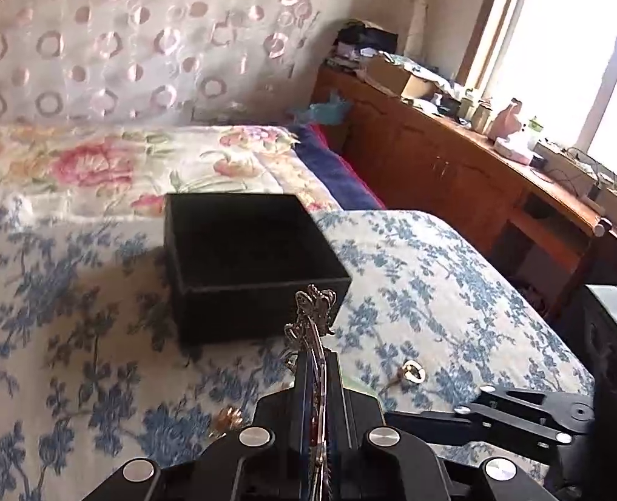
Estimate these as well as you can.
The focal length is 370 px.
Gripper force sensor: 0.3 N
Let me know whether the spot at pixel (70, 35) is farther from the camera than 3000 millimeters. no
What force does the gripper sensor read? The gripper force sensor reads 0.3 N.
Tell me the distance from the viewpoint to the spot at pixel (43, 248). Use millimeters. roughly 290 millimeters
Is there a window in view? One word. Yes
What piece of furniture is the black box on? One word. Bed
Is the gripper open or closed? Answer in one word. Closed
Where along the depth axis is the spot at pixel (45, 253), counting from the camera, in millimeters? roughly 286 millimeters
From where the camera sits, does the open black square box at (252, 264) lie nearer than the blue-flowered quilted bed at (14, 343)? no
